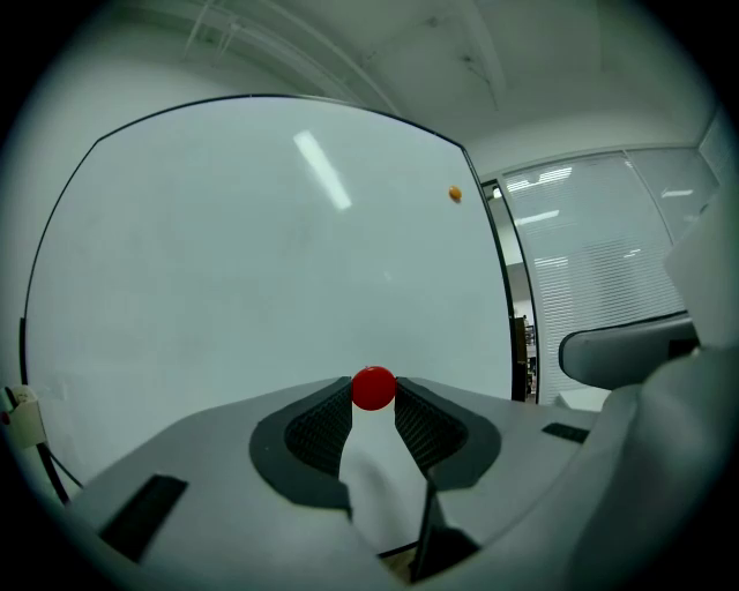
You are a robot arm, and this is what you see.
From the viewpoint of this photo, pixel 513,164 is 40 inches away.
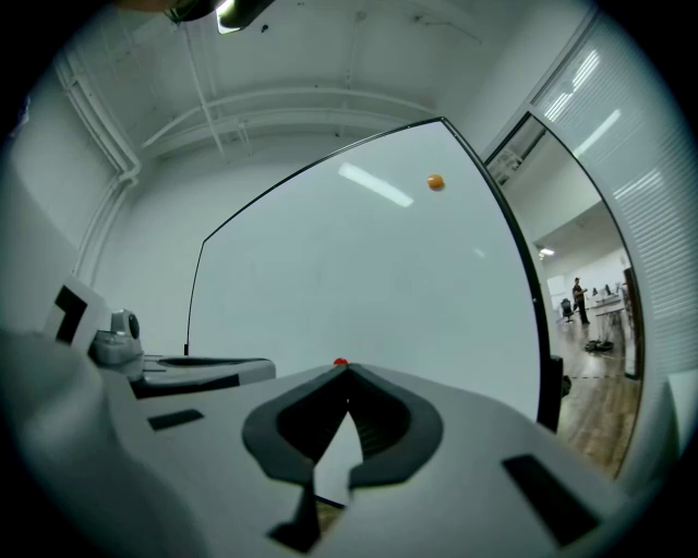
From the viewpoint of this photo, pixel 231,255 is 20 inches away.
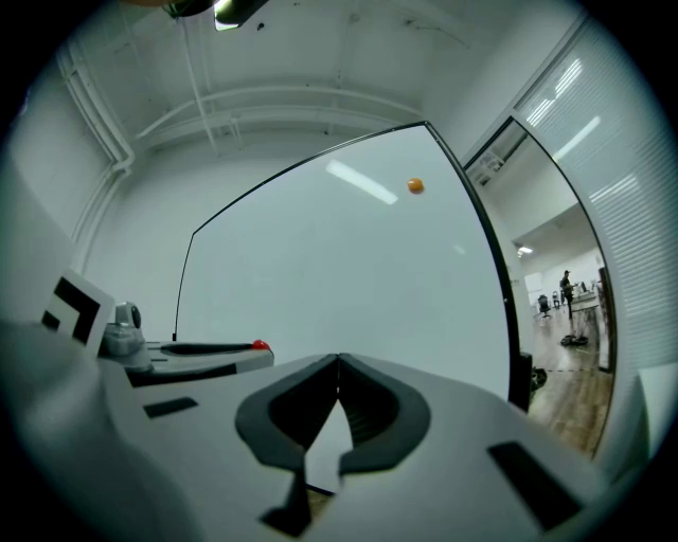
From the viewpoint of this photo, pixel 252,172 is 52 inches away.
